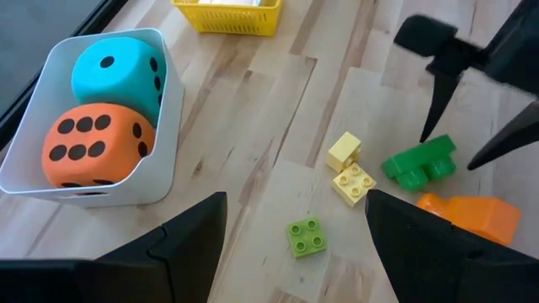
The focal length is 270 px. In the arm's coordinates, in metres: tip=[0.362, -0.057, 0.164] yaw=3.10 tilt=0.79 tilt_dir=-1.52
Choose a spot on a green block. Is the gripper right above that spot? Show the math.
Green block: pixel (306, 235)
Where the gripper would land: (300, 247)
Offset right in the image: about 0.005 m
Offset up in the image: about 0.012 m
Image right, in the arm's axes = (cos(yaw), sin(yaw)) = (cos(3.10), sin(3.10)) = (-0.999, 0.042)
Image up, in the arm's axes = (-sin(yaw), cos(yaw)) = (-0.042, -0.999)
Move = offset right * image right + offset up * image up = 0.005 * (-0.999, 0.042) + 0.012 * (-0.042, -0.999) = (-0.005, -0.012) m
Goal = tip + move = (0.362, -0.057) + (-0.005, -0.012) = (0.357, -0.069) m
Length of the move = sqrt((-0.005)^2 + (-0.012)^2) = 0.013 m
Lined up (within 0.02 m)? 0.013 < 0.02, so yes
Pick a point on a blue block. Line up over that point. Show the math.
Blue block: pixel (119, 75)
Where the gripper would land: (300, 247)
Offset right in the image: about -0.181 m
Offset up in the image: about 0.168 m
Image right, in the arm's axes = (cos(yaw), sin(yaw)) = (cos(3.10), sin(3.10)) = (-0.999, 0.042)
Image up, in the arm's axes = (-sin(yaw), cos(yaw)) = (-0.042, -0.999)
Move = offset right * image right + offset up * image up = -0.181 * (-0.999, 0.042) + 0.168 * (-0.042, -0.999) = (0.174, -0.175) m
Goal = tip + move = (0.362, -0.057) + (0.174, -0.175) = (0.536, -0.232) m
Length of the move = sqrt(0.174^2 + (-0.175)^2) = 0.247 m
Lined up already (within 0.02 m)? 0.247 >= 0.02, so no
